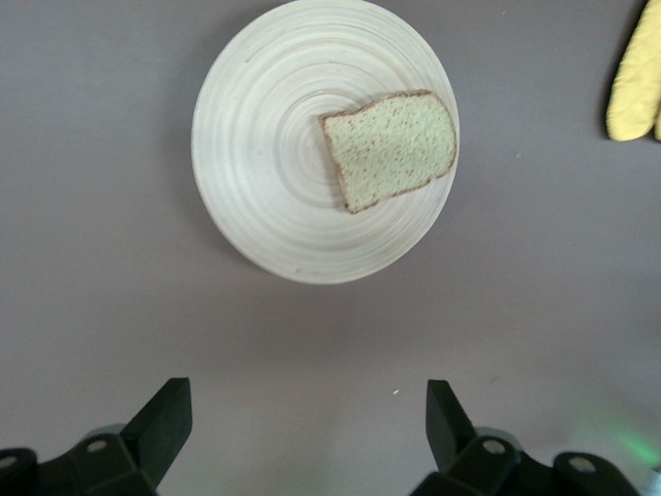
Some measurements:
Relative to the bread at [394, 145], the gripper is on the left.
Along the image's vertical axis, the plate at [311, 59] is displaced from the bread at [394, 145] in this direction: up.
